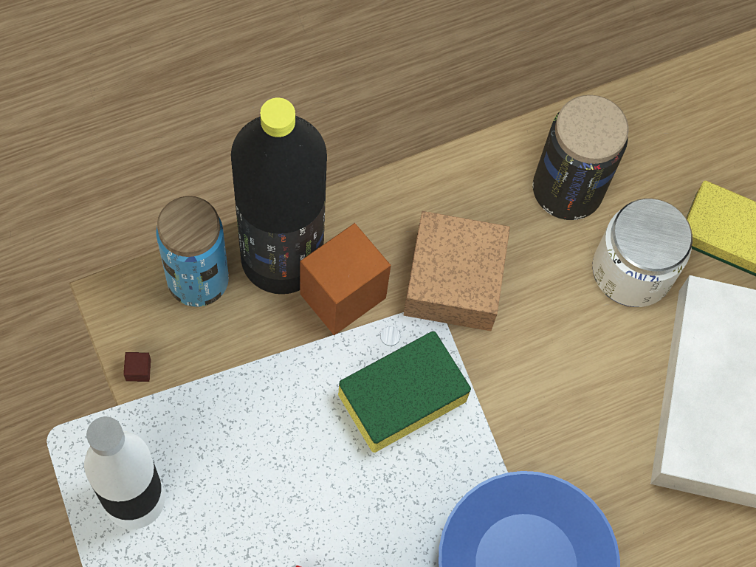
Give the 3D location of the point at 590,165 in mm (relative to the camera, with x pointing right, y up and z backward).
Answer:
(214, 119, -1419)

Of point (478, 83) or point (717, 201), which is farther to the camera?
point (478, 83)

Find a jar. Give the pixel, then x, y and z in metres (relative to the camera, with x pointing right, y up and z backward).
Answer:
(642, 252), at (0.267, 0.031, -1.421)

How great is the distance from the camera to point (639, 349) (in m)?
1.486

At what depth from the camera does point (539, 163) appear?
4.939ft

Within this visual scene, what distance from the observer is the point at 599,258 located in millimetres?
1479

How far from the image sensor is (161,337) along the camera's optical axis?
4.802ft

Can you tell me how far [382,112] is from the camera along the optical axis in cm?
232.4

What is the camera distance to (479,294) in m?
1.442

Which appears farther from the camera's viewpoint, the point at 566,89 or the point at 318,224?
the point at 566,89

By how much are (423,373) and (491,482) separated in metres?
0.128

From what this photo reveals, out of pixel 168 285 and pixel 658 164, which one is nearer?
pixel 168 285

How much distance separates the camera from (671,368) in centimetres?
145.7

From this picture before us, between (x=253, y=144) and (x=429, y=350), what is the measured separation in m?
0.307

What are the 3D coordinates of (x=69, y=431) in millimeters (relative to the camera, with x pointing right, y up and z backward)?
(-310, -149, -1418)

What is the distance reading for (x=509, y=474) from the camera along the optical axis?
1399mm

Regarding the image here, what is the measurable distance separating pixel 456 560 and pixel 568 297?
1.028 ft

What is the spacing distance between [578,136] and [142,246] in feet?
3.235
